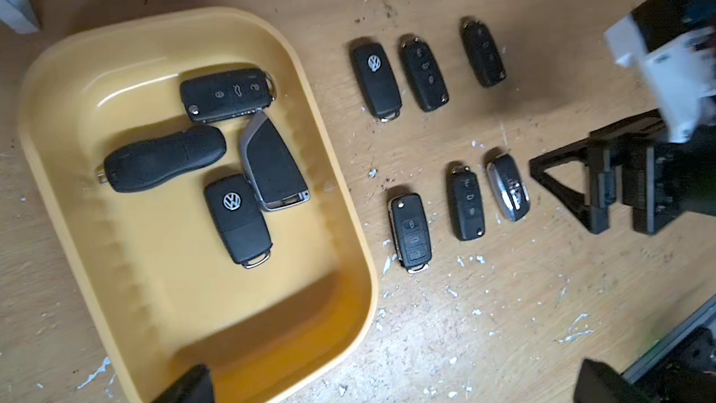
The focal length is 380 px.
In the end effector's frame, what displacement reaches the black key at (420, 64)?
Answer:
3.0cm right / 0.5cm up / 31.5cm forward
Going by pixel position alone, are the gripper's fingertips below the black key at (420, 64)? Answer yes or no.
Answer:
yes
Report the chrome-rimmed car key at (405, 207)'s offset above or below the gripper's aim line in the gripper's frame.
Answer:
10.3cm down
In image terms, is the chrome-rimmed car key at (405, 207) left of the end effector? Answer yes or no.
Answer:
no
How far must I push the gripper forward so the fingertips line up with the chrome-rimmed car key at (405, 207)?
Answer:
23.9cm
